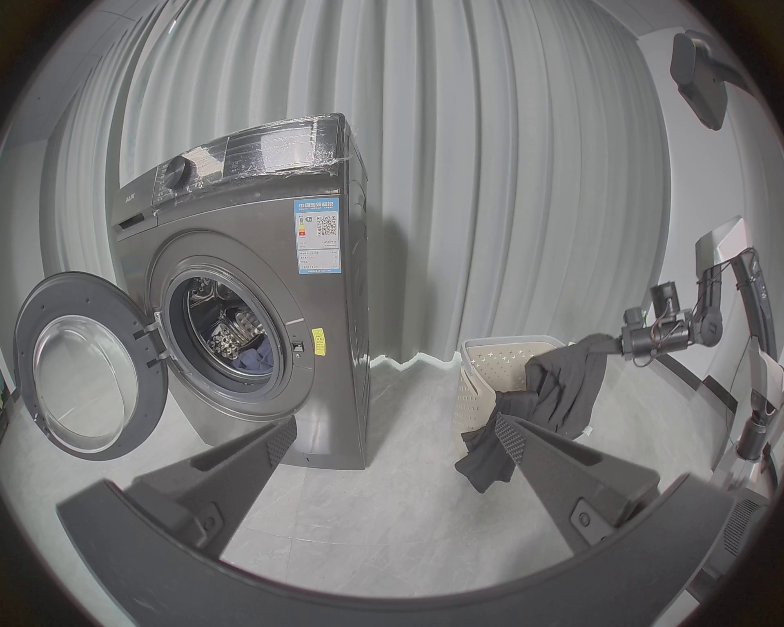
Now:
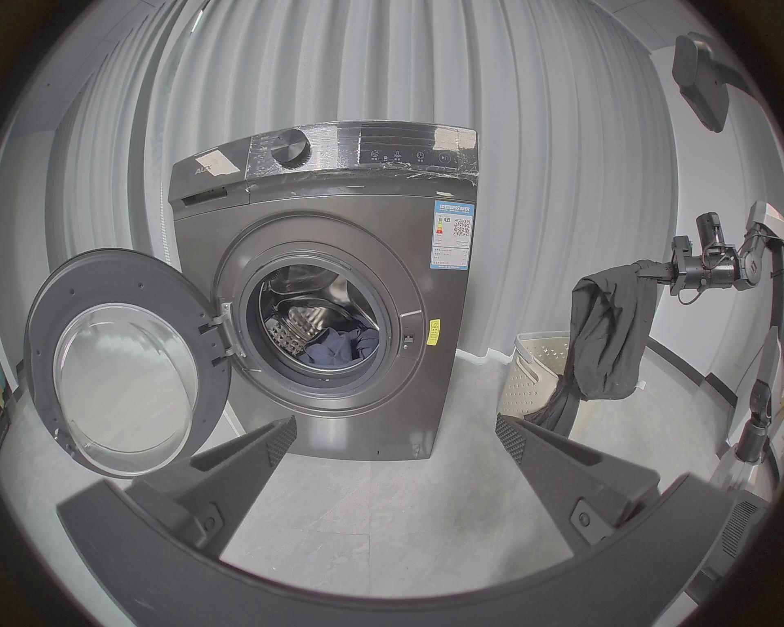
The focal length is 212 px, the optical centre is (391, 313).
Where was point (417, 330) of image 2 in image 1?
[304, 339]
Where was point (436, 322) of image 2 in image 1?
[319, 331]
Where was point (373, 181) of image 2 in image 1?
[236, 192]
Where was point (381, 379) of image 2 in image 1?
[286, 386]
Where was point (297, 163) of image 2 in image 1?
[181, 186]
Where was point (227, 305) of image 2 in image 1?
[157, 314]
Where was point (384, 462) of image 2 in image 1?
[319, 469]
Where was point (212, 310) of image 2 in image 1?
[145, 319]
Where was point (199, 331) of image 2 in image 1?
[134, 337]
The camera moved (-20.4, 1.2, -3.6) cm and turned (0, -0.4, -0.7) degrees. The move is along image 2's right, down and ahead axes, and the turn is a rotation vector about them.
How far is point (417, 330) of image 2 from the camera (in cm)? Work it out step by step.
In image 1: (304, 339)
Lens distortion: small
Without the rotation = (304, 339) rotated by (0, 0.4, 0.7) degrees = (305, 338)
Parallax in x = 305 − 417 = -112 px
Pixels from centre = 305 − 391 = -86 px
Depth = (focal length × move right − pixels from centre × move ahead) / parallax = (212 × (-20.4) − (-86) × (-3.6)) / (-112) = (-4324.8 − 309.6) / (-112) = -4634.4 / (-112) = 41.4 cm
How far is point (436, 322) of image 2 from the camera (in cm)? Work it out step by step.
In image 1: (319, 331)
Lens distortion: small
Without the rotation = (319, 331) rotated by (0, 0.4, 0.7) degrees = (320, 330)
Parallax in x = 320 − 436 = -116 px
Pixels from centre = 320 − 391 = -71 px
Depth = (focal length × move right − pixels from centre × move ahead) / parallax = (212 × (-20.4) − (-71) × (-3.6)) / (-116) = (-4324.8 − 255.6) / (-116) = -4580.4 / (-116) = 39.5 cm
